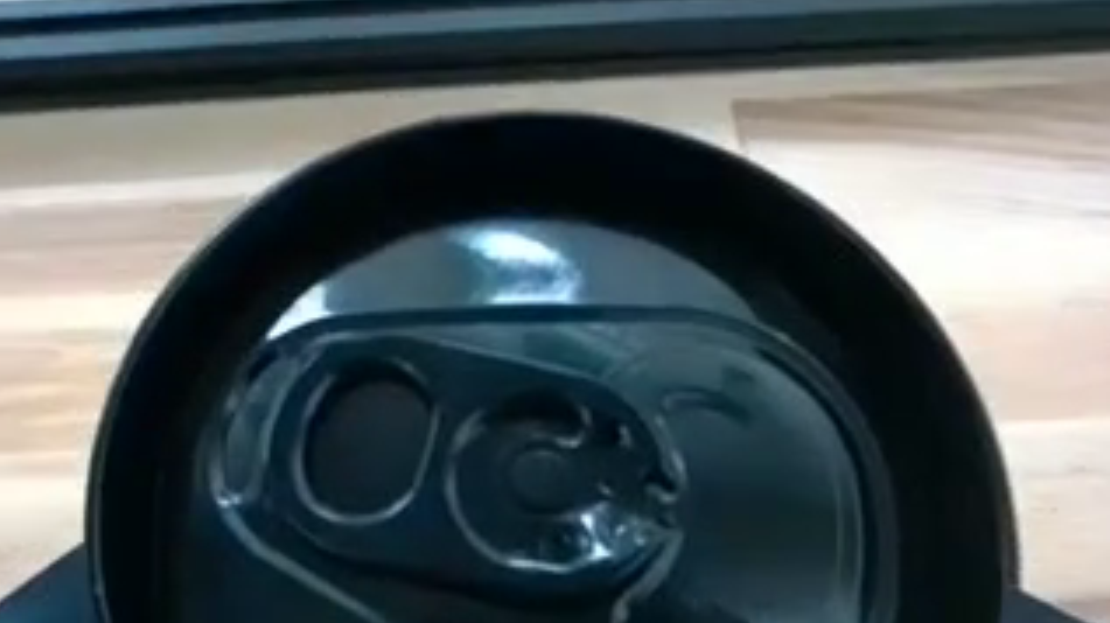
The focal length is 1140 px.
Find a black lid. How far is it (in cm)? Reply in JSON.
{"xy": [544, 477], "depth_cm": 7.2}
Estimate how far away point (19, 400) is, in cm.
25.0
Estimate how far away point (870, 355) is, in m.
0.079
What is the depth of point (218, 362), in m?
0.082
